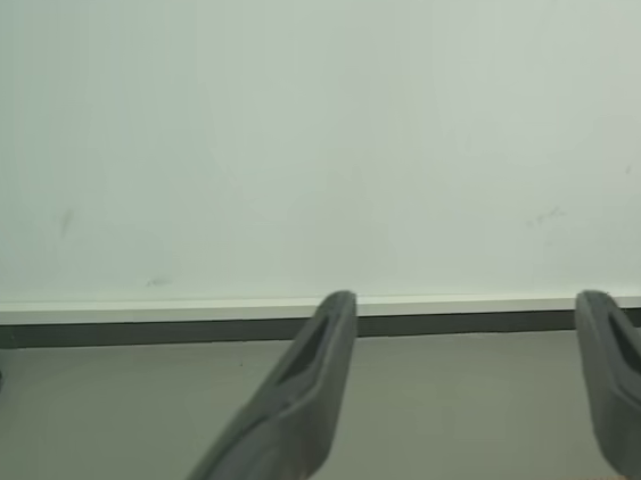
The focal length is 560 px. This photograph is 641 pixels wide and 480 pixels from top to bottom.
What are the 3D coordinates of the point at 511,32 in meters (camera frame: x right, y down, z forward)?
(0.200, -0.222, 0.573)

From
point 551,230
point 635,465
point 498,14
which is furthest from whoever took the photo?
point 551,230

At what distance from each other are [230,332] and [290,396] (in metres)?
0.698

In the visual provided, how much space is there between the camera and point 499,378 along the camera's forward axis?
0.704m

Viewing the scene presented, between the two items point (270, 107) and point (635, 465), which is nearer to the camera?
point (635, 465)

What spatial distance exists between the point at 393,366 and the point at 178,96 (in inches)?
15.98

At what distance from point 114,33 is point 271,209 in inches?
8.94

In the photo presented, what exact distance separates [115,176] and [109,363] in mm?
239

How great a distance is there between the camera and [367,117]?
24.62 inches

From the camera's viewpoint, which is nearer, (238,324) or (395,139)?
(395,139)

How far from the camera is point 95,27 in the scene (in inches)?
23.29

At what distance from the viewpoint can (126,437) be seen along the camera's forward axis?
0.657 m

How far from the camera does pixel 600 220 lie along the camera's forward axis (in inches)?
26.85

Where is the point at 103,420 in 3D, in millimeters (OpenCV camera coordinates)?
(-240, 205, 677)

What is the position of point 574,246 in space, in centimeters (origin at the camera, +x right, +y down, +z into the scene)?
(34.2, 0.5, 70.3)

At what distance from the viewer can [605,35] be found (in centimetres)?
56.9

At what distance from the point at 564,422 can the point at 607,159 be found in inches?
13.38

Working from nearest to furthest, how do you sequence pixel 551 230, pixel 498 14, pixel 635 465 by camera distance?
pixel 635 465
pixel 498 14
pixel 551 230

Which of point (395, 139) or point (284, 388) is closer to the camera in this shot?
point (284, 388)

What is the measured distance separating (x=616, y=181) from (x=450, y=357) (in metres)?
0.326

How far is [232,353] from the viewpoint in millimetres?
760

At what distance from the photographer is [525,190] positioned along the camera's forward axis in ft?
2.180

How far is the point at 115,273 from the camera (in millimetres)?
730
